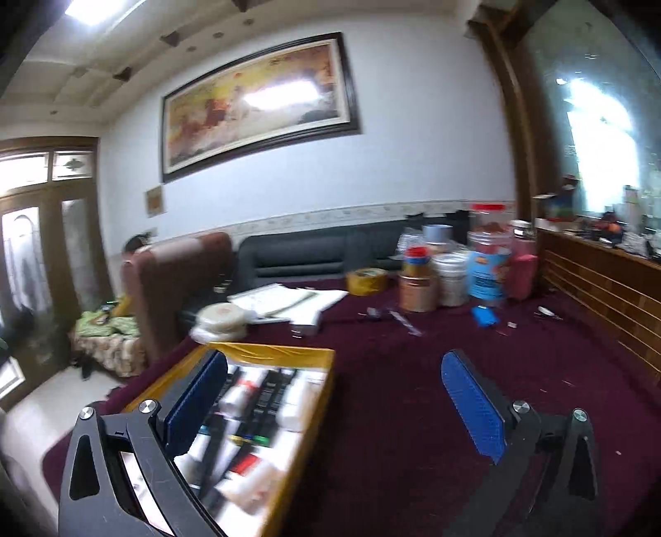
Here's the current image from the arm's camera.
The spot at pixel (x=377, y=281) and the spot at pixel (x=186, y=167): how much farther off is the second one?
about 47.3 in

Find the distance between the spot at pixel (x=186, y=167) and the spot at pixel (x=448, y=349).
about 94.6 in

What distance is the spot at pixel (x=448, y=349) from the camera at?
about 14.6 in

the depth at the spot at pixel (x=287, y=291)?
about 29.0 in

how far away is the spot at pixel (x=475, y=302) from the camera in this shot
about 19.7 in

